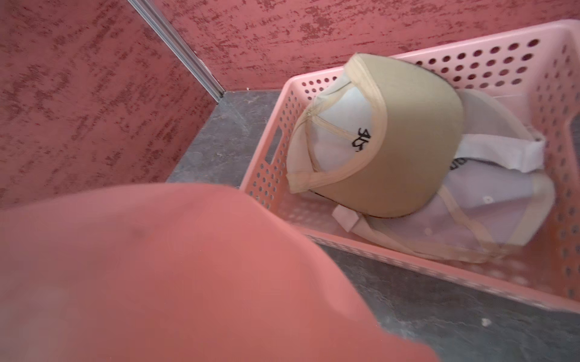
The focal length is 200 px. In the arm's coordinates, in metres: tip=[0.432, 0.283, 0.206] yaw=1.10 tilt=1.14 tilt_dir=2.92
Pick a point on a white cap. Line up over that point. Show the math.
White cap: at (501, 213)
Going straight down, the gripper lands at: (363, 316)
Gap right in the picture ≈ 0.148 m
Gap up in the picture ≈ 0.074 m
Picture right, in the arm's axes = (cos(yaw), sin(yaw)) = (cos(1.10), sin(1.10)) = (0.454, 0.891)
Picture up, in the arm's axes = (-sin(yaw), cos(yaw)) = (-0.891, 0.454)
Move = gap right × picture right + gap up × picture up = 0.148 × (0.454, 0.891) + 0.074 × (-0.891, 0.454) = (0.001, 0.165) m
New position = tip + move = (0.432, 0.283) + (0.001, 0.165) = (0.433, 0.448) m
Length of the move = √(0.001² + 0.165²) = 0.165 m
Lined up to begin with (within 0.02 m)? 0.165 ≥ 0.02, so no
